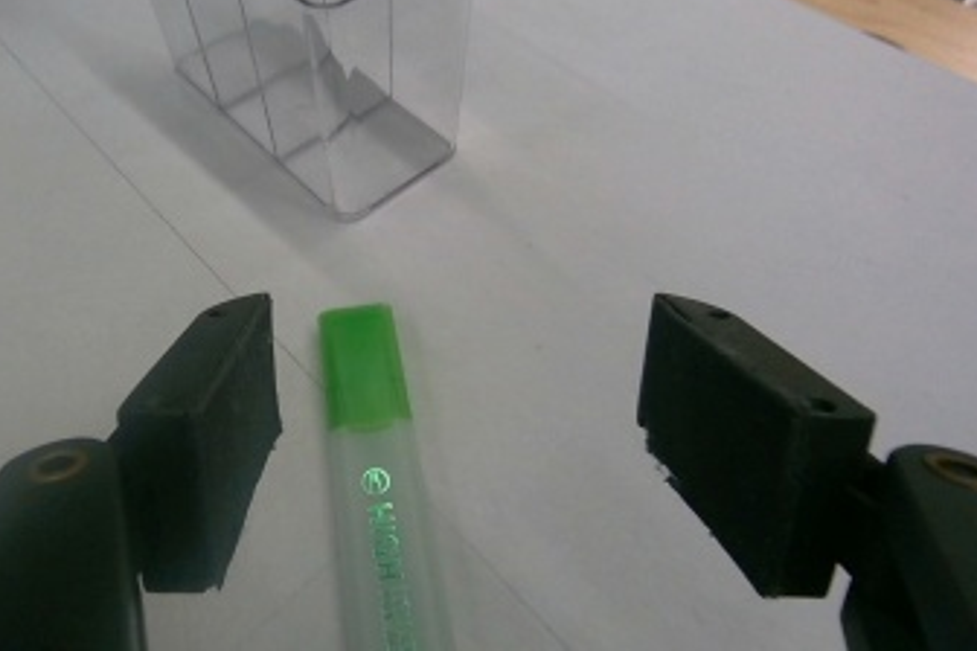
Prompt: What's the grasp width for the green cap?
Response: 2.1 centimeters.

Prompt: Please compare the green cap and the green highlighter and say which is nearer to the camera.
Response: The green highlighter.

